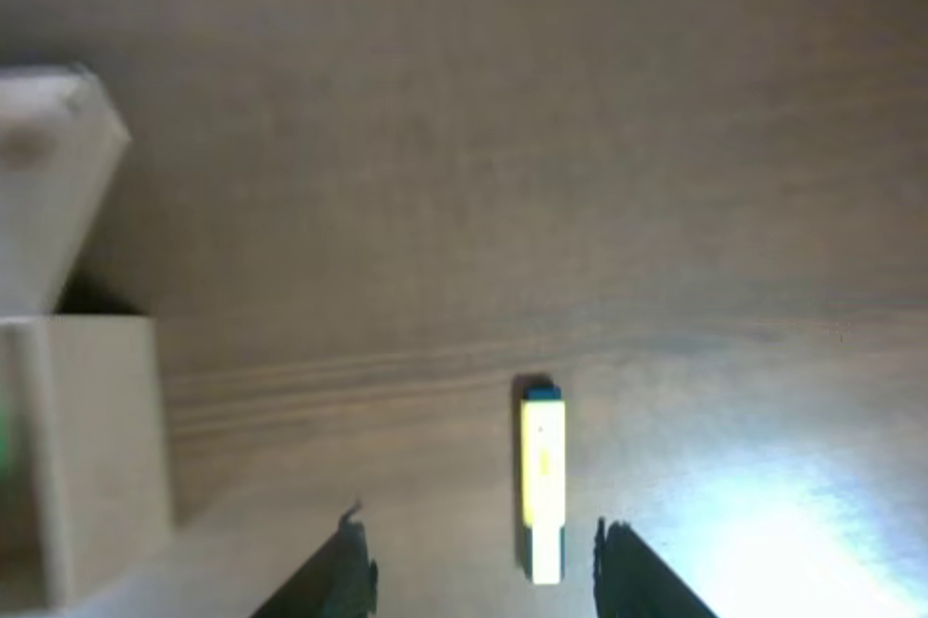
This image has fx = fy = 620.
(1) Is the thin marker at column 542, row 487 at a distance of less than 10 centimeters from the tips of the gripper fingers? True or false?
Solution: False.
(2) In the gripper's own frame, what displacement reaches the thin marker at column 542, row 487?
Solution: Right 3.2 centimeters, down 16.6 centimeters and forward 22.1 centimeters.
